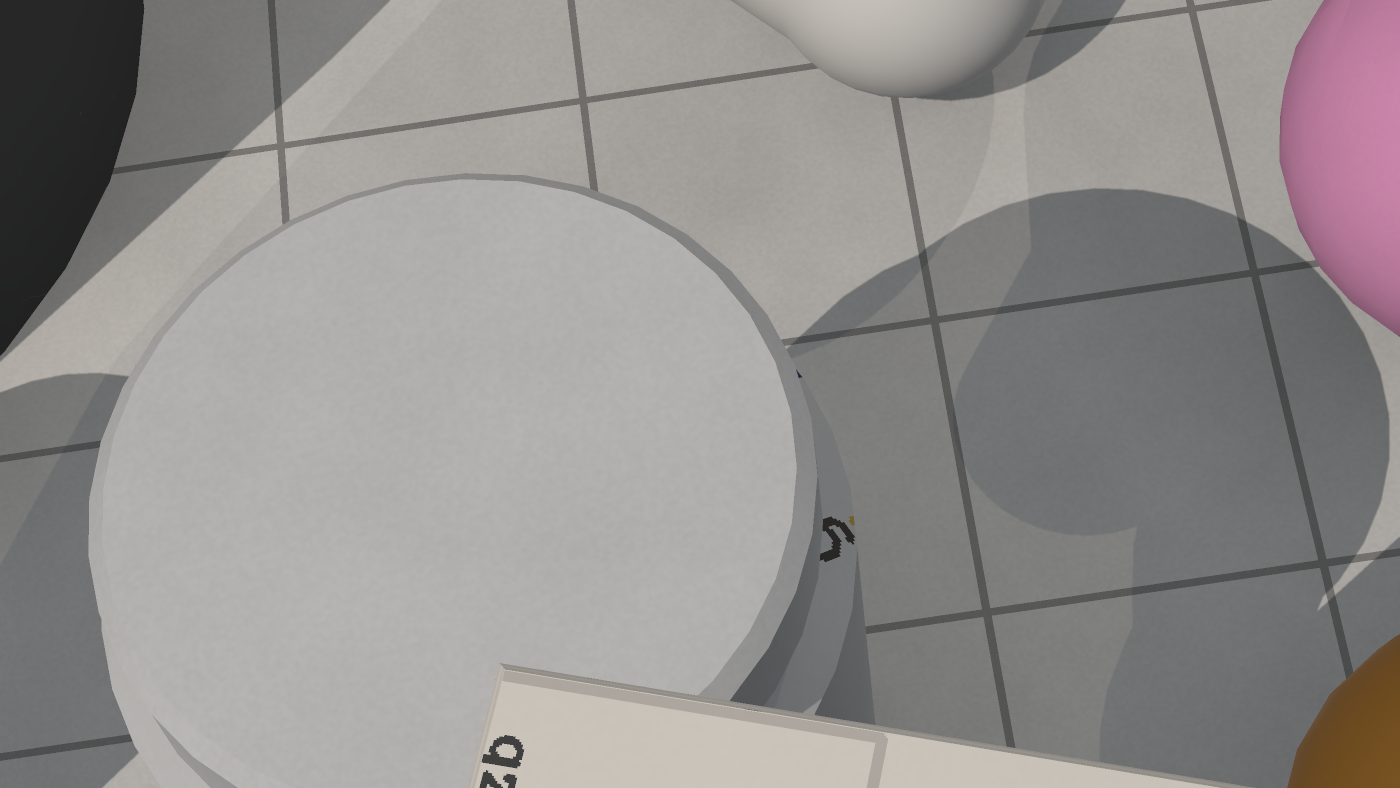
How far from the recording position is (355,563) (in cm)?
31.8

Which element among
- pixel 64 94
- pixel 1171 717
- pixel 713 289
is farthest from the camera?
pixel 64 94

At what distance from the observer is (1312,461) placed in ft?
1.52

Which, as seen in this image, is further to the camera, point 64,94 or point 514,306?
point 64,94

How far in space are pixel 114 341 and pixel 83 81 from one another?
4.1cm

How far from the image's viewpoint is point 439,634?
1.030 feet

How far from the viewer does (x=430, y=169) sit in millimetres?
500

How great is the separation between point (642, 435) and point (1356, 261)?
0.496ft

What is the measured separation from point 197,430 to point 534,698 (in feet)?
0.27

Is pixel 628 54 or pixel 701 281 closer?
pixel 701 281

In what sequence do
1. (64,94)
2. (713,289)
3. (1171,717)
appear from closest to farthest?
(713,289) < (1171,717) < (64,94)

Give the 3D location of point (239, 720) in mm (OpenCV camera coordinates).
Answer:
(-46, 33, 311)

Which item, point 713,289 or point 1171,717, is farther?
point 1171,717

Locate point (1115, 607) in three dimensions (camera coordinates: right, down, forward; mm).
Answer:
(61, 31, 454)

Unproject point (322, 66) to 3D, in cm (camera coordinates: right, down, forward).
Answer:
(-6.2, -5.4, 51.1)

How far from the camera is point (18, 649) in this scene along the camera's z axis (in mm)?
467

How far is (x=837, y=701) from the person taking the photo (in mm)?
337

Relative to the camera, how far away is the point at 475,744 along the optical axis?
308mm

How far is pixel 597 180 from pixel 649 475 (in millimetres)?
181

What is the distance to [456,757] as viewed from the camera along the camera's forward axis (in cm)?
30.8

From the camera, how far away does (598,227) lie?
334 mm

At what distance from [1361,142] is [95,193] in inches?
7.94

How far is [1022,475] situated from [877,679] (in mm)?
39
